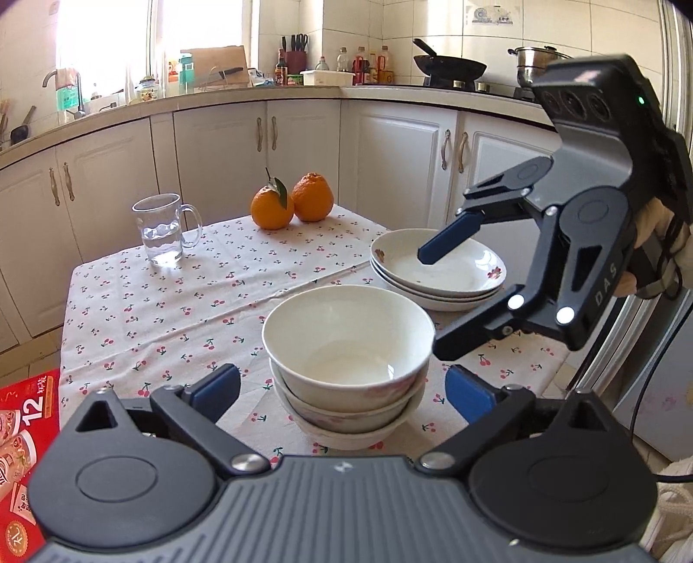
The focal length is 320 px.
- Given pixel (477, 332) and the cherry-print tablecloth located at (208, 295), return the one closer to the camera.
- Pixel (477, 332).
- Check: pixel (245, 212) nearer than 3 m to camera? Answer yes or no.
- Yes.
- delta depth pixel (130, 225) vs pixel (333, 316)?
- 0.757 m.
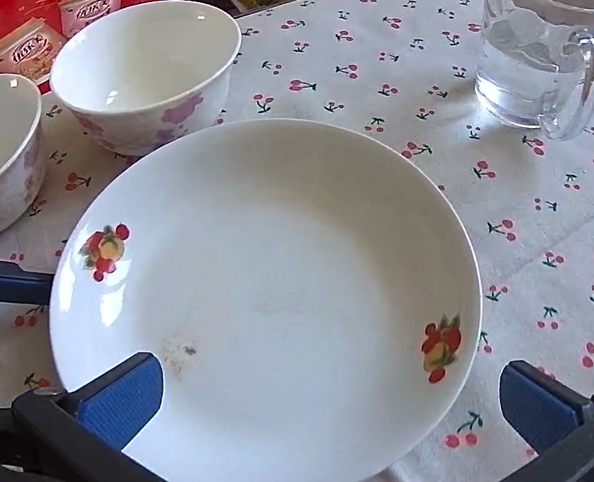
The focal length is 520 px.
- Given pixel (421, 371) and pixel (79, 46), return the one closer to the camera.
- Pixel (421, 371).
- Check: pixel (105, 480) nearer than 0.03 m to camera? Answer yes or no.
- No.
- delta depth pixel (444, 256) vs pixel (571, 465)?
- 0.158 m.
